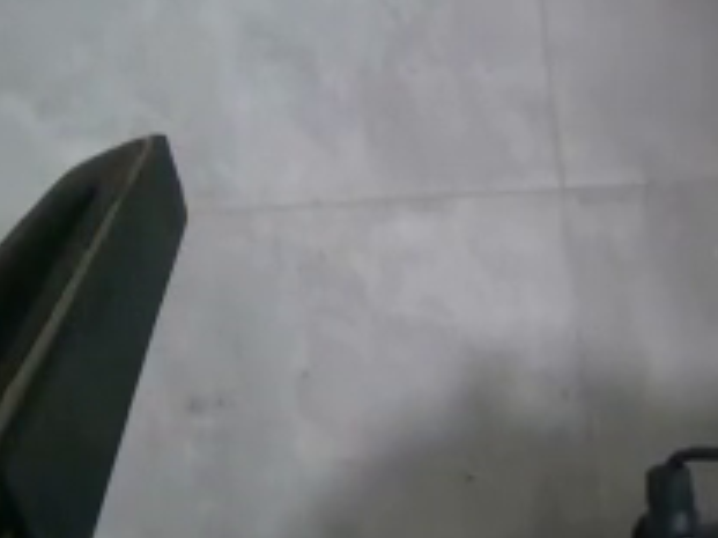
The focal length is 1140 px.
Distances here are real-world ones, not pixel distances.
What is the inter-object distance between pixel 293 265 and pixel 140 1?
0.722 ft

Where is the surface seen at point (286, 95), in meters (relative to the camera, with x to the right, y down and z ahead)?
(-0.049, -0.124, 0.817)

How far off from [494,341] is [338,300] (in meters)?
0.111

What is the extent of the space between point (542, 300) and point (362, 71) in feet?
0.688

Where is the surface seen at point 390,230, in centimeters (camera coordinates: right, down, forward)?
(2.4, -2.7, 79.7)

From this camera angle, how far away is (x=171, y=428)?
30.28 inches

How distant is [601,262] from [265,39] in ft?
0.946

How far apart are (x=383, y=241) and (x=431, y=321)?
65 millimetres

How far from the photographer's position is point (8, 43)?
0.819m

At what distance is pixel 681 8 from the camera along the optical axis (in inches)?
32.73

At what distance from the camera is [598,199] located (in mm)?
802

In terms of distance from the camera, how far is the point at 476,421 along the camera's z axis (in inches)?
30.23

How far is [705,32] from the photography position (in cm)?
82.8

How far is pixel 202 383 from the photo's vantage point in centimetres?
77.5

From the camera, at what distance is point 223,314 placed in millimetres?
785

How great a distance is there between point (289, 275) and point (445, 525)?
19.8cm

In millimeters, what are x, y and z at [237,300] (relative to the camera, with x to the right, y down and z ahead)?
(-79, 20, 787)

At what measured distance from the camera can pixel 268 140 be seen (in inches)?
31.92
